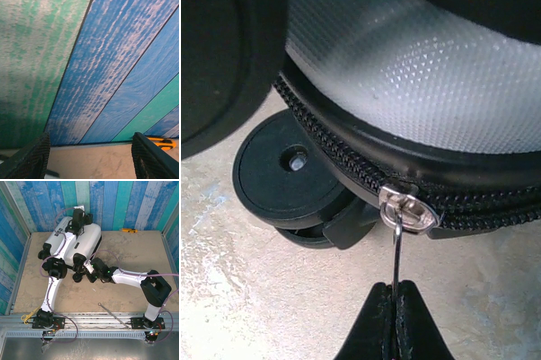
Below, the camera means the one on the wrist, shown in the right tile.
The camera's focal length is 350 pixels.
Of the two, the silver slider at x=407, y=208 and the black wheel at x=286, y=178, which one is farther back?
The black wheel is farther.
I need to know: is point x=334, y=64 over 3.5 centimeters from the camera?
Yes
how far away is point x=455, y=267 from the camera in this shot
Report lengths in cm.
17.0 centimeters from the camera.
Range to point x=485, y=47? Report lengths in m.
It's 0.063 meters away.
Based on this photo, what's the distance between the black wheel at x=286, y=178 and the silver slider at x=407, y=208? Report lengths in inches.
3.0 inches
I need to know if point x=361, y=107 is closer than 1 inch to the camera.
No
